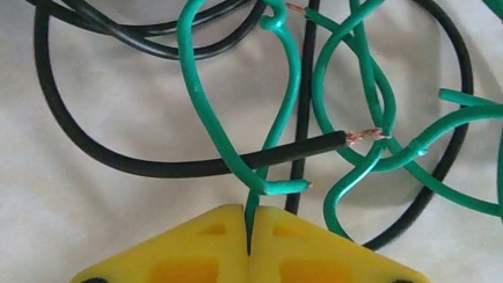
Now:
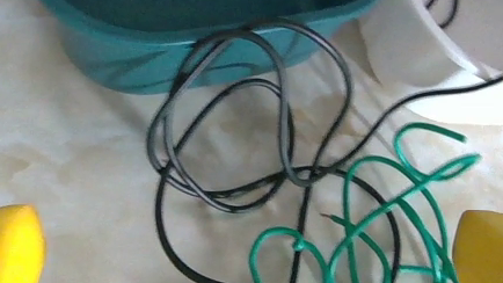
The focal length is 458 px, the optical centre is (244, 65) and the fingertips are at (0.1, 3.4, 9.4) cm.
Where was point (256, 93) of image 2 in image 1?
out of view
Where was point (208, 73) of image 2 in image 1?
out of view
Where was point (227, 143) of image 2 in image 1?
out of view
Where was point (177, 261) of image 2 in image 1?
[98, 149]
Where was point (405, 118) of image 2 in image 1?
out of view
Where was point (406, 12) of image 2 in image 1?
out of view
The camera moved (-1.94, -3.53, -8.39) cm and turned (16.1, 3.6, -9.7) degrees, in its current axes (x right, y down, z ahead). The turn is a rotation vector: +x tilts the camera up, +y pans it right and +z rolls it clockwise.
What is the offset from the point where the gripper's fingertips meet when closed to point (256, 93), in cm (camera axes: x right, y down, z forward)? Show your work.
In image 1: out of view, so can't triangulate
Depth: about 23.6 cm
Right of the camera = (x - centre x) * depth / focal length = (256 - 244) * 23.6 / 458 = 0.6 cm
Down from the camera = (y - centre y) * depth / focal length = (93 - 65) * 23.6 / 458 = 1.4 cm
From the fingertips = (right, down, depth) - fingertips = (0.6, 1.4, 23.6) - (0.1, 3.4, 9.4) = (0.5, -2.0, 14.2) cm
Between the fingers? no
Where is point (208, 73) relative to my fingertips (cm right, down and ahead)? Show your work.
In image 1: out of view, so can't triangulate
Depth: about 20.6 cm
Right of the camera = (x - centre x) * depth / focal length = (208 - 244) * 20.6 / 458 = -1.6 cm
Down from the camera = (y - centre y) * depth / focal length = (73 - 65) * 20.6 / 458 = 0.4 cm
From the fingertips = (right, down, depth) - fingertips = (-1.6, 0.4, 20.6) - (0.1, 3.4, 9.4) = (-1.7, -3.0, 11.2) cm
Between the fingers? no
